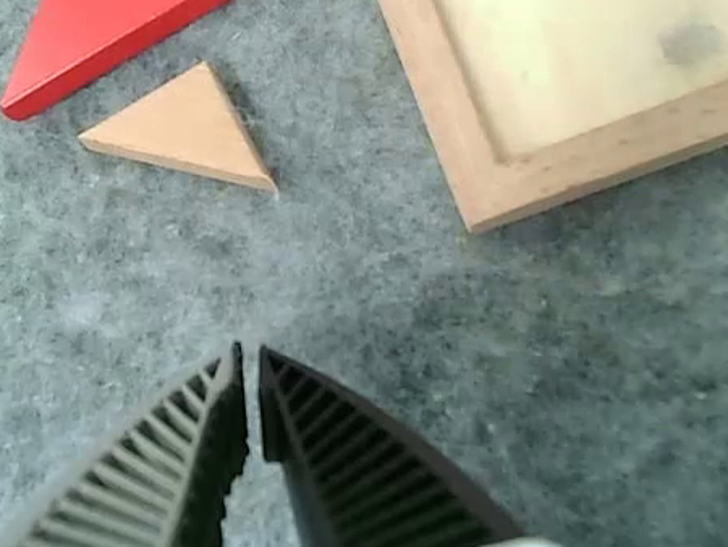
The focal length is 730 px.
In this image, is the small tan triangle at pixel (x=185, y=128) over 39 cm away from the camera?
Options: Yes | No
No
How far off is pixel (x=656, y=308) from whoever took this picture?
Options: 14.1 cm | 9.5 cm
14.1 cm
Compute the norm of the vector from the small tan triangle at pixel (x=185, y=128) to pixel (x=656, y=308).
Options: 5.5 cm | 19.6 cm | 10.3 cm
10.3 cm
